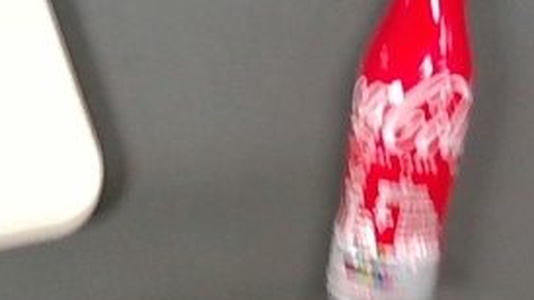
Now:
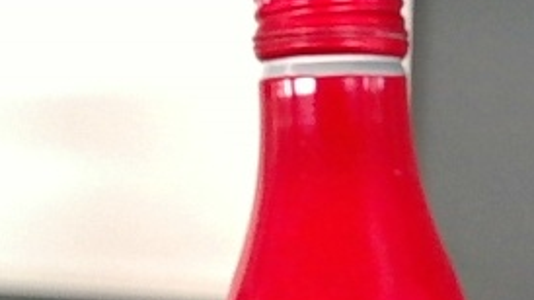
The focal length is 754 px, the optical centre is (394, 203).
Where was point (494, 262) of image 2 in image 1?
[177, 155]
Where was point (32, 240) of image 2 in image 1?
out of view
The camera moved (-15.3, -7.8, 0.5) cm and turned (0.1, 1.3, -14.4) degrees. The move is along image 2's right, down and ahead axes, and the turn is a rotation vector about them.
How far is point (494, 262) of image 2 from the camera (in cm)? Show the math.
Match in image 1: (177, 155)
Lens distortion: small
Without the rotation = (177, 155) rotated by (-0.1, -1.3, 14.4) degrees = (177, 101)
Disparity in x = 177 − 494 = -317 px
Pixels from centre = 177 − 394 = -217 px
Depth = (focal length × move right − pixels from centre × move ahead) ÷ disparity = (754 × (-15.3) − (-217) × 0.5) ÷ (-317) = (-11536.2 − (-108.5)) ÷ (-317) = -11427.7 ÷ (-317) = 36.0 cm
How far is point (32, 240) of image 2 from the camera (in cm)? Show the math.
Match in image 1: out of view, so can't triangulate
Depth ≈ 37.2 cm
